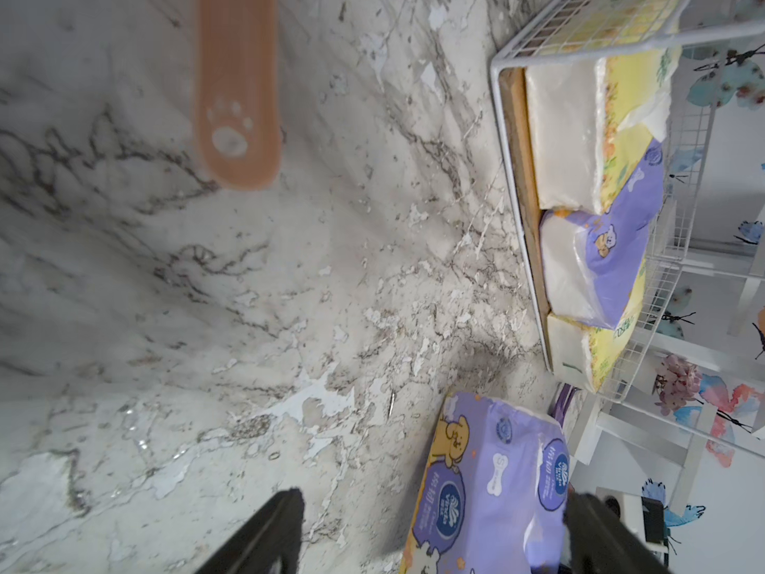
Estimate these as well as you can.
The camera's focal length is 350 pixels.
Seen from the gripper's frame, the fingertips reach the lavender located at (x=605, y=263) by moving 12.7cm to the right, 0.0cm up and 18.4cm forward.
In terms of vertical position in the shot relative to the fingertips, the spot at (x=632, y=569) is further down.
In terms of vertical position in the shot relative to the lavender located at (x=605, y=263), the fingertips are further down.
